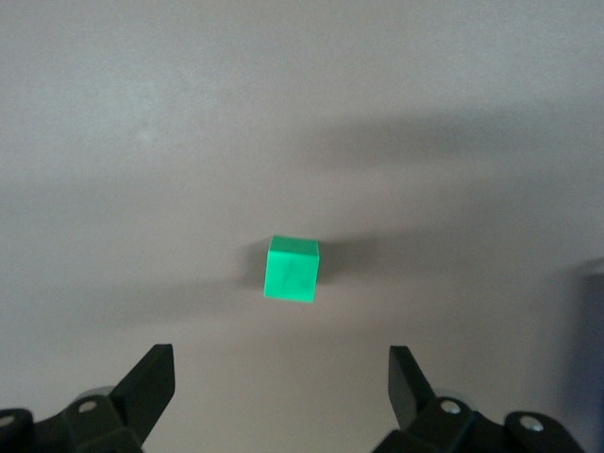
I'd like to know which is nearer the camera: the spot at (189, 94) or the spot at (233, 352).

spot at (189, 94)

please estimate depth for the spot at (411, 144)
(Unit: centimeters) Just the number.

25.4

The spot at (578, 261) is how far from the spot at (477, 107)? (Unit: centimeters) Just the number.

14.5

